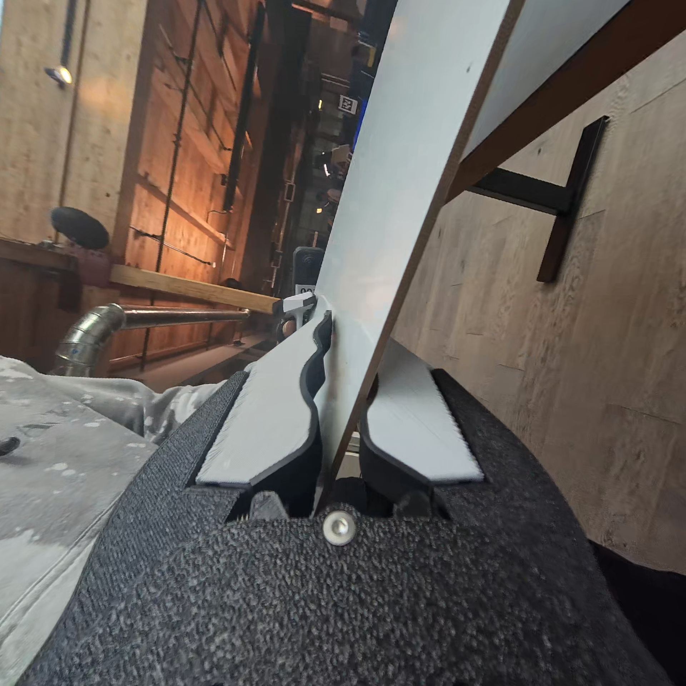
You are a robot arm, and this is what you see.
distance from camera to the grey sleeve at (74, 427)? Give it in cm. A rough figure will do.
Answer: 33
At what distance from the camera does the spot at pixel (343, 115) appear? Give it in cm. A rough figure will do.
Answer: 449
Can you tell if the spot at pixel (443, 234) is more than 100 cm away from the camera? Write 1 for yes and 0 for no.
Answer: 1
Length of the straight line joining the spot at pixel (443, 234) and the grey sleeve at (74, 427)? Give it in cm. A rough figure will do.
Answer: 235
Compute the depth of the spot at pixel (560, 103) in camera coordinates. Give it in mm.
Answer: 179
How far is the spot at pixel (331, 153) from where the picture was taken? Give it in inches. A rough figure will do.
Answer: 151
